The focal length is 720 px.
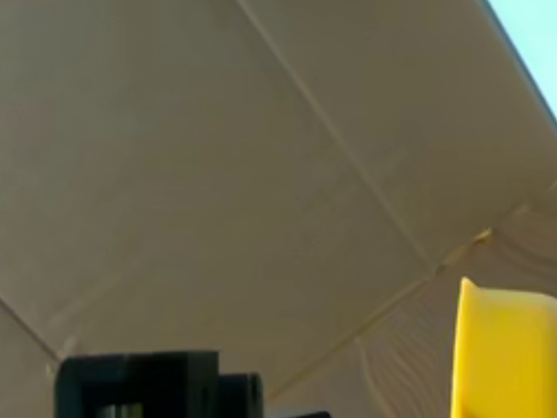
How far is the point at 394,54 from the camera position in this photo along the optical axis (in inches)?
31.15

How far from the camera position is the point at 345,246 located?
2.699 feet

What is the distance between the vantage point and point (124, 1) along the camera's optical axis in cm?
75.8

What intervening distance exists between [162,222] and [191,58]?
0.173m

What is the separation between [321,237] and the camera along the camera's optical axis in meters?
0.819

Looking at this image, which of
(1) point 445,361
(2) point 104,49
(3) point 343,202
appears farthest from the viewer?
(3) point 343,202

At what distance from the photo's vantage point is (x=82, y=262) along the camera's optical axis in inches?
31.50

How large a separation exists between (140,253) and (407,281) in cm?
29.8

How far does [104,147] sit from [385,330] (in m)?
0.350

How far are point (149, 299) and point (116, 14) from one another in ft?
0.964

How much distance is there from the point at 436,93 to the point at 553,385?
0.701 m

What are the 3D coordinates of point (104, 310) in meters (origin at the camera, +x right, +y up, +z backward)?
(-0.179, -0.109, -0.812)

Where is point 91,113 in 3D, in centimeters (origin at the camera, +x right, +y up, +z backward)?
(-17.9, 9.3, -77.4)

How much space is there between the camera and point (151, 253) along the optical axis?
80.5 cm

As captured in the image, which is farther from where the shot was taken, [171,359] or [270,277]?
[270,277]

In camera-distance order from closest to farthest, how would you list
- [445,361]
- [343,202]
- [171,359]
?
1. [171,359]
2. [445,361]
3. [343,202]

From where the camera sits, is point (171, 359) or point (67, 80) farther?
point (67, 80)

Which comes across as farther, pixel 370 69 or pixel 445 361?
pixel 370 69

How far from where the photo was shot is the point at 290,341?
2.745ft

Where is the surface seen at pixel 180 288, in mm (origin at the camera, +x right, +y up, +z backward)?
(-102, -87, -816)

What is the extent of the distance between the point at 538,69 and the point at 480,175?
13.8cm

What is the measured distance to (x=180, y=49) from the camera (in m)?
0.769

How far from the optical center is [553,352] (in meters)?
0.138
